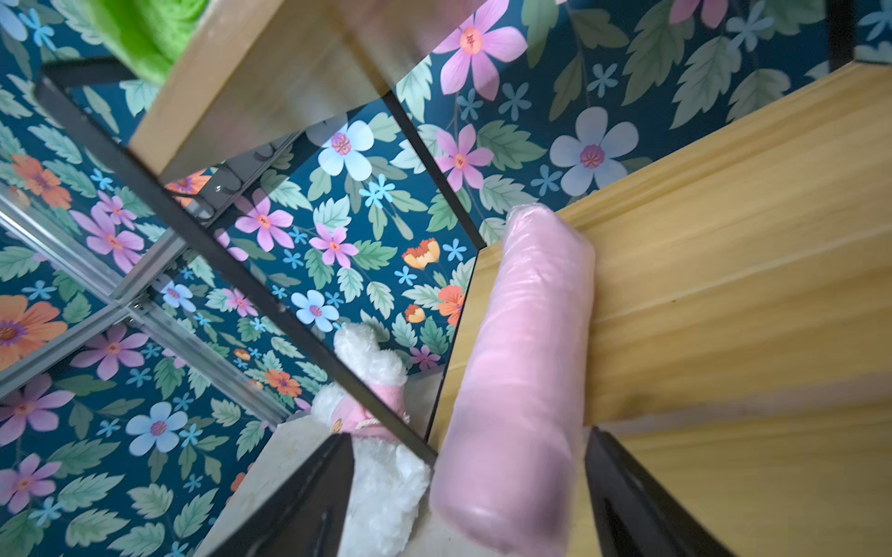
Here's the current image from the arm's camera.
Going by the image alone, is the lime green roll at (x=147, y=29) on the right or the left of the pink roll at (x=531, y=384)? left
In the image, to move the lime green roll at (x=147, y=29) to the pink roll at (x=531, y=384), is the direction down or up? down
